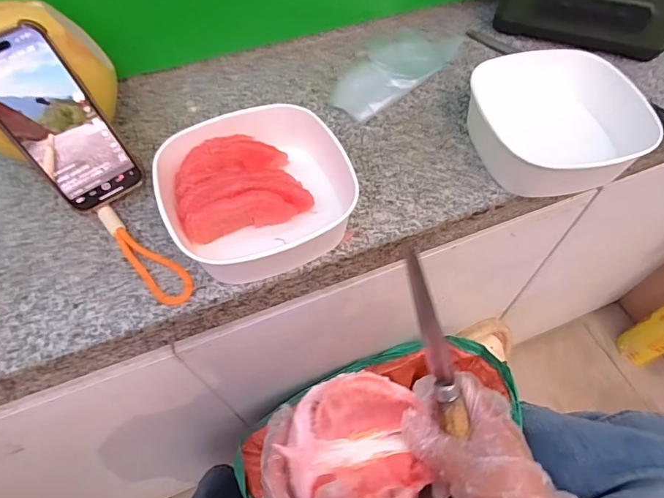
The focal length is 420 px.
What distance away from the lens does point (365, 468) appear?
298mm

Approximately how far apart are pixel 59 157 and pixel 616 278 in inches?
50.58

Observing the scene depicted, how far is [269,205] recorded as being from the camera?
1.208 feet

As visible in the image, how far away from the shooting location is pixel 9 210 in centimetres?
41.6

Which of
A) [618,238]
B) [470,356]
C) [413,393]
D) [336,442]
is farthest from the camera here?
[618,238]

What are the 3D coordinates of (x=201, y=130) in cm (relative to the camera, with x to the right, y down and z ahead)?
(-12.5, -11.3, 41.1)

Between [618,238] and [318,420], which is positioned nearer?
[318,420]

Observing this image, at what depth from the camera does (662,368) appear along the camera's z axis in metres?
1.117

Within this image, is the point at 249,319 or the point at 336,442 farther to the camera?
the point at 249,319

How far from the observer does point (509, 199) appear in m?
0.424

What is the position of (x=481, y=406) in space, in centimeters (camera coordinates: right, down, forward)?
(11.2, 11.8, 30.8)

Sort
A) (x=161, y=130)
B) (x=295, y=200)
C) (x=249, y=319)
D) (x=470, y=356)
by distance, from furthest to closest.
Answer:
1. (x=470, y=356)
2. (x=161, y=130)
3. (x=249, y=319)
4. (x=295, y=200)

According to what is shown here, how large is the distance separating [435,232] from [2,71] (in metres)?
0.386

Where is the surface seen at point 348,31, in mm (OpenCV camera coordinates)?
(23, -293, 577)

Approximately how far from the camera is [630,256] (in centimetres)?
107.2

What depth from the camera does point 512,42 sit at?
1.838ft

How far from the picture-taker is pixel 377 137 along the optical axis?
0.468 metres

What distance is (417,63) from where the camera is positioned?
52.3 cm

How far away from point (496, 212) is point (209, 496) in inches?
22.79

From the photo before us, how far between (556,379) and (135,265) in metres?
1.164

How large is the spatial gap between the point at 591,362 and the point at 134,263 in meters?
1.208
